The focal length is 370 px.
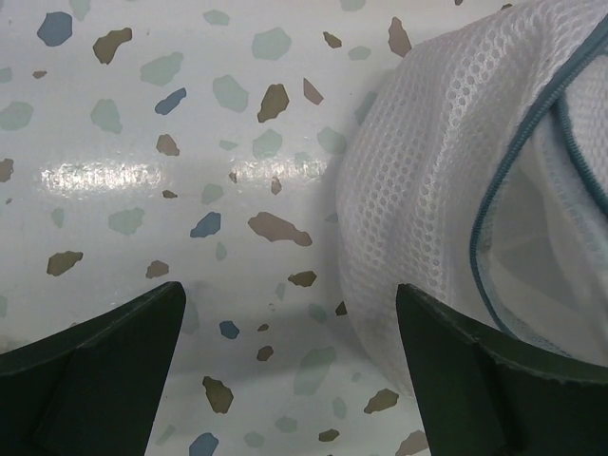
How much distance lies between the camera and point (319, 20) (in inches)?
7.01

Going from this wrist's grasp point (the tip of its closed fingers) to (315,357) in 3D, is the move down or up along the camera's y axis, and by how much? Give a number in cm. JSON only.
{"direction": "down", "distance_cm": 3.7}

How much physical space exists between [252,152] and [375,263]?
0.076m

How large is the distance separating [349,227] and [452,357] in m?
0.078

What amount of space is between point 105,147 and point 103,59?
3.8cm

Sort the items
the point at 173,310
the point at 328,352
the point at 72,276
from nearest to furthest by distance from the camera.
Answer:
the point at 173,310
the point at 72,276
the point at 328,352

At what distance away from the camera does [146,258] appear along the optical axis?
0.536 ft

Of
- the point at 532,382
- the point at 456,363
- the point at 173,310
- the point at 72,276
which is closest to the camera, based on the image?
the point at 532,382

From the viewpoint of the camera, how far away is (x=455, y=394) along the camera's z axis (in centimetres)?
9.2

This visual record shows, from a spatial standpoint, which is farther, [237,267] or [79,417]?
[237,267]

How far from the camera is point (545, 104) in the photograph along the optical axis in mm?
113

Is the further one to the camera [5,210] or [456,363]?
[5,210]

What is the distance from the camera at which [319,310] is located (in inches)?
7.10

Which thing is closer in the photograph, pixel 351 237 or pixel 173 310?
pixel 173 310

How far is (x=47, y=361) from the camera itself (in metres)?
0.073

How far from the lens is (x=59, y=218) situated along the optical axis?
6.14 inches

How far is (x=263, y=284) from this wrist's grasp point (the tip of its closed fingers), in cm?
3.0

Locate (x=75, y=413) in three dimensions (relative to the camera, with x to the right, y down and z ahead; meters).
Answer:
(-0.050, 0.039, 0.078)

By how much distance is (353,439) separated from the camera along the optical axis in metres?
0.185

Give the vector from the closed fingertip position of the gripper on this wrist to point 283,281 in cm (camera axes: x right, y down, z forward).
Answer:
(-0.4, 0.0, 2.8)

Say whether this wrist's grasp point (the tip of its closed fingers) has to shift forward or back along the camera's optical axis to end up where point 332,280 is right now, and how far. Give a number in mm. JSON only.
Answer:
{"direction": "forward", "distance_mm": 33}

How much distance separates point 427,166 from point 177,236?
111 mm

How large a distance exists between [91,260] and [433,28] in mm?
200

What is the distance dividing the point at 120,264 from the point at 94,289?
15mm

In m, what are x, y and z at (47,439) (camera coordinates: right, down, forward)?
(-0.050, 0.040, 0.070)

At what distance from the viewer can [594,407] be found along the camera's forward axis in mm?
49

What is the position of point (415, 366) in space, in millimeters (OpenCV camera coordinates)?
(35, 45, 123)
